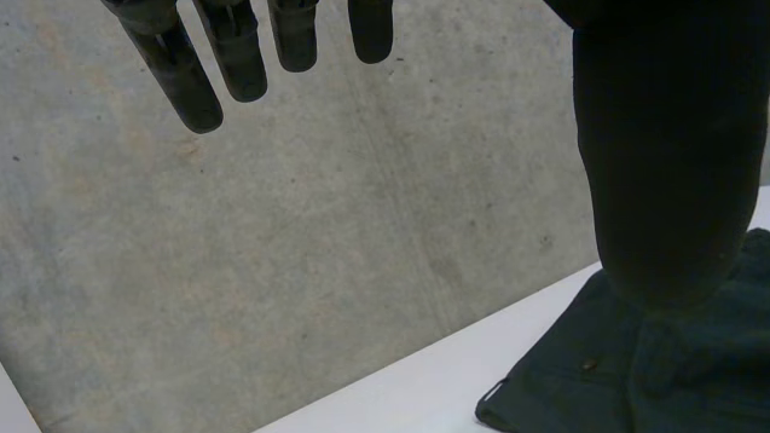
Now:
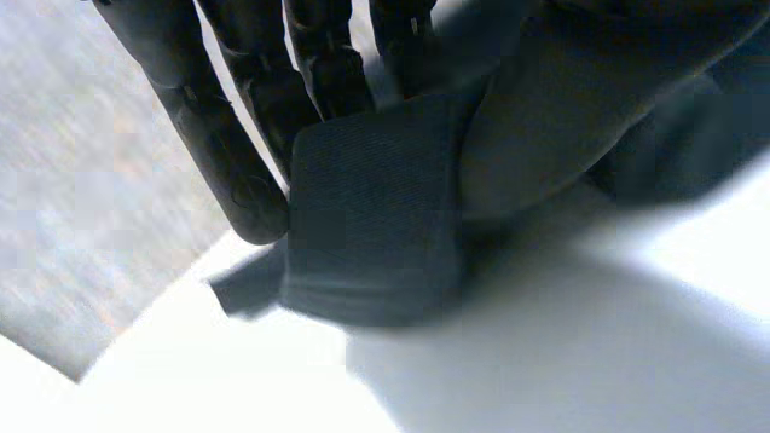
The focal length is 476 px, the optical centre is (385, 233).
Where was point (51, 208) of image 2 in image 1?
[148, 351]
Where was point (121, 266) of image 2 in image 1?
[180, 418]
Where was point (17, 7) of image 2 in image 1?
[201, 194]
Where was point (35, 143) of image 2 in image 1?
[162, 296]
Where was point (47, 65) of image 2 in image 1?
[201, 240]
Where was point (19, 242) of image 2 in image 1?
[109, 372]
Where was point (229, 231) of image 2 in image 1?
[284, 416]
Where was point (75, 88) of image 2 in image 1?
[214, 263]
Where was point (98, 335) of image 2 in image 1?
out of view
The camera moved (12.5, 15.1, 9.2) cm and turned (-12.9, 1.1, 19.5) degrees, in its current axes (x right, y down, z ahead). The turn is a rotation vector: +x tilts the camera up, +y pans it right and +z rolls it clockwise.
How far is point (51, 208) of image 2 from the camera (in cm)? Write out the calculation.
In image 1: (148, 351)
Lens distortion: small
Corrected for the turn = (148, 351) rotated by (12.9, -1.1, -19.5) degrees = (182, 314)
Parallax in x = 182 - 51 = 131 px
Pixels from centre = 182 - 385 = -203 px
Depth = (focal length * move right - pixels from centre * move ahead) / parallax = (476 * 12.5 - (-203) * 9.2) / 131 = (5950 - (-1867.6)) / 131 = 7817.6 / 131 = 59.7 cm
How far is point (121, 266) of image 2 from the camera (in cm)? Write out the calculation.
In image 1: (180, 418)
Lens distortion: small
Corrected for the turn = (180, 418) rotated by (12.9, -1.1, -19.5) degrees = (236, 360)
Parallax in x = 236 - 121 = 115 px
Pixels from centre = 236 - 385 = -149 px
Depth = (focal length * move right - pixels from centre * move ahead) / parallax = (476 * 12.5 - (-149) * 9.2) / 115 = (5950 - (-1370.8)) / 115 = 7320.8 / 115 = 63.7 cm
